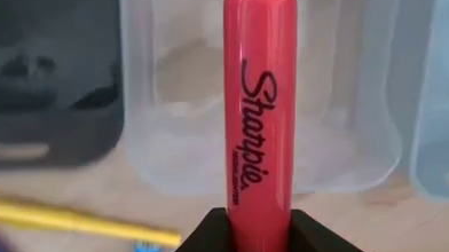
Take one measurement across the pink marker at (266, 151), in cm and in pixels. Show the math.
True span ≈ 1.6 cm
Edge pixels: (226, 151), (293, 151)
Span in the image = 293 - 226 = 67 px
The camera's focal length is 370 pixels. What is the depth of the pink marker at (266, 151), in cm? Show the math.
Depth = focal length × true span / span in the image = 370 × 1.6 / 67 = 8.8 cm
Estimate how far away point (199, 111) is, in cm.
25.0
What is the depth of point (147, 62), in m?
0.235
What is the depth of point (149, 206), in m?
0.268
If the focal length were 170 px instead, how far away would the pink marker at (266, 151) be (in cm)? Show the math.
Depth = focal length × true span / span in the image = 170 × 1.6 / 67 = 4.1 cm
